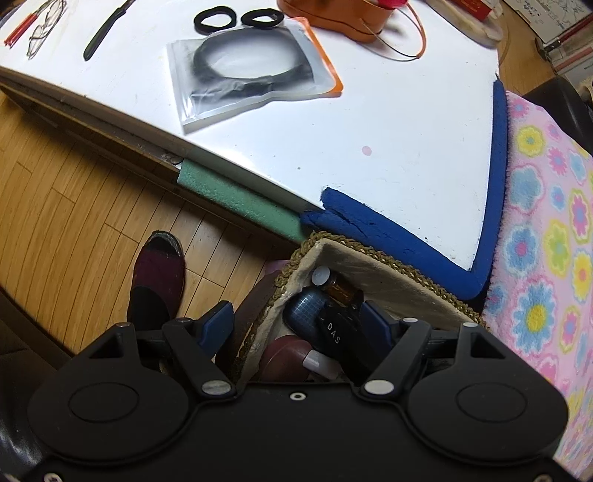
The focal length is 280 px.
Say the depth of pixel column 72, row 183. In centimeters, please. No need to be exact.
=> I'd say 43 centimeters.
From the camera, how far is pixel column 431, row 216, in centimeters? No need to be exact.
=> 26 centimeters from the camera.
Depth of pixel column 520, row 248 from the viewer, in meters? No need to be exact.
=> Estimated at 0.24 meters.
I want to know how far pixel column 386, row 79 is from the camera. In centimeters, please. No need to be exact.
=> Approximately 27 centimeters.
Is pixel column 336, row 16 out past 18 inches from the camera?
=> Nope
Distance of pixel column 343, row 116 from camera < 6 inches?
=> Nope
